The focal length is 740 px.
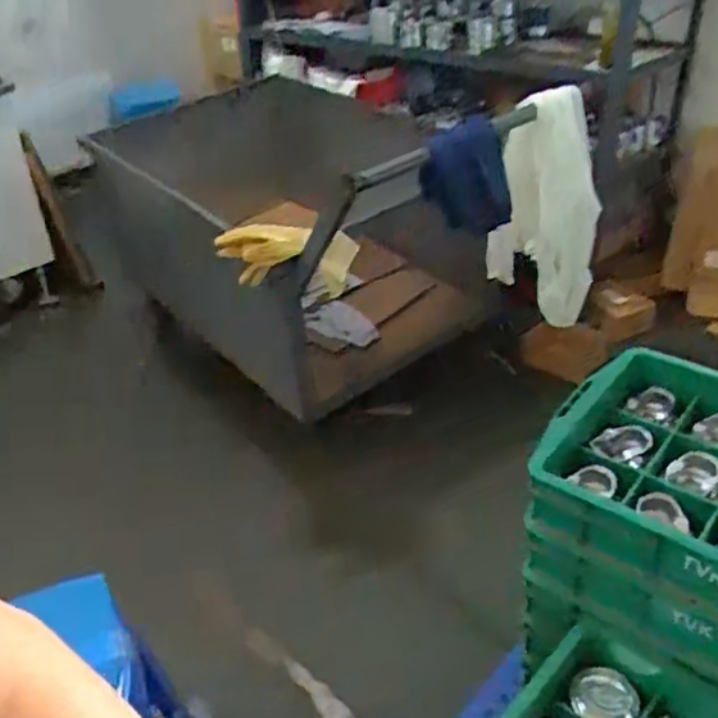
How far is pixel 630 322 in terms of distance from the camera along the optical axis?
2.244m

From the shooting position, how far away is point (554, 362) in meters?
2.233

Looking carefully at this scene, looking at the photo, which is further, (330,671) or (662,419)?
(330,671)

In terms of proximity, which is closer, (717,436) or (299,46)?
(717,436)

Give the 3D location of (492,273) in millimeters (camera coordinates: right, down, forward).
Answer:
(324, -206, 1793)

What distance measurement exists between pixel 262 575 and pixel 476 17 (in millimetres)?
1857

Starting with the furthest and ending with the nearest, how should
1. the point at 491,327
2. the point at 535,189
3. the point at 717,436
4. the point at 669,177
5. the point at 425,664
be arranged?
the point at 669,177 → the point at 491,327 → the point at 535,189 → the point at 425,664 → the point at 717,436

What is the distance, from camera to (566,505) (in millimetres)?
905

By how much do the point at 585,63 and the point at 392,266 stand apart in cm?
80.9

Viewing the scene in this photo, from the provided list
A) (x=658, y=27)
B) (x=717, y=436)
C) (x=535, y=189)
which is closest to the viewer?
(x=717, y=436)

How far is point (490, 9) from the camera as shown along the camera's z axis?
2392mm

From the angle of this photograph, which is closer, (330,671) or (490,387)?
(330,671)

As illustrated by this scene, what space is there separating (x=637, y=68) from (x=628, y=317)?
0.704 metres

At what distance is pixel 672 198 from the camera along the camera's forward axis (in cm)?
260.4

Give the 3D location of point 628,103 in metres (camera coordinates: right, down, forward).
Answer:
(0.761, -0.721, 2.088)

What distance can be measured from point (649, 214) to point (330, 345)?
1.155m

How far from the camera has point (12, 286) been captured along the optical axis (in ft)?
7.779

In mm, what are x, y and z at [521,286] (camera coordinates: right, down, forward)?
(411, -184, 1878)

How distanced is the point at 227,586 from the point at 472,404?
0.921 metres

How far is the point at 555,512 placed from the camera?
36.46 inches

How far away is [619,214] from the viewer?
7.473 feet

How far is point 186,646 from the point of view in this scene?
1.523 m

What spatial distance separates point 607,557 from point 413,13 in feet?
6.618
